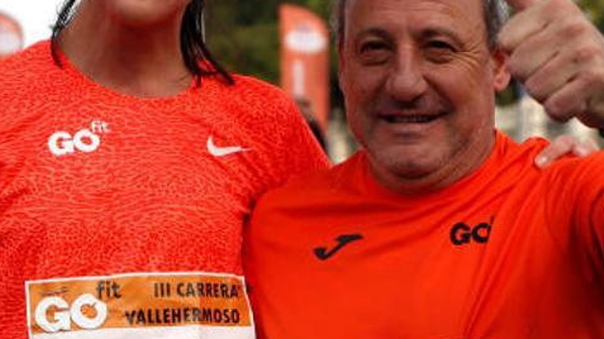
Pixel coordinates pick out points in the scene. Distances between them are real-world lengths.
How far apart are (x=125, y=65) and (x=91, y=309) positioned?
453mm

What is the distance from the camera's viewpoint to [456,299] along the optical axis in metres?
2.32

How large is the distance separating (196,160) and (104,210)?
20cm

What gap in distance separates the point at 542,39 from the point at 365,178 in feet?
2.83

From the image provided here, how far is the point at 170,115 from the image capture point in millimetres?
2513

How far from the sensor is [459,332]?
2306 millimetres

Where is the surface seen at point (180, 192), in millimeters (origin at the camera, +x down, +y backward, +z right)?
(40, -2432, -207)

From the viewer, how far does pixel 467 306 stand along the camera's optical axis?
2308mm

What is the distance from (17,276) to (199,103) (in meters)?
0.47

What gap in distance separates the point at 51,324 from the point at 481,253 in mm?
714

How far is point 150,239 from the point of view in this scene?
2376mm

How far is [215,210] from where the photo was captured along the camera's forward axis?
8.14ft

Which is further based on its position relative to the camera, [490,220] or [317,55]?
[317,55]

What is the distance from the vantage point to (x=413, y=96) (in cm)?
238

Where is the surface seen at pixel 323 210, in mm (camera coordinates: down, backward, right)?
(74, -2576, 39)

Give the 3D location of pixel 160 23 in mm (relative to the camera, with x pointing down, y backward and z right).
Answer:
(-260, -2531, -252)

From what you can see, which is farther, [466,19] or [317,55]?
[317,55]

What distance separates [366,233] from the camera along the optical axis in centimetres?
248

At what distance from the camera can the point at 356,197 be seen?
2.55m

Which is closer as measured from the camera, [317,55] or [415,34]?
[415,34]

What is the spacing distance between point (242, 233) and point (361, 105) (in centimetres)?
32
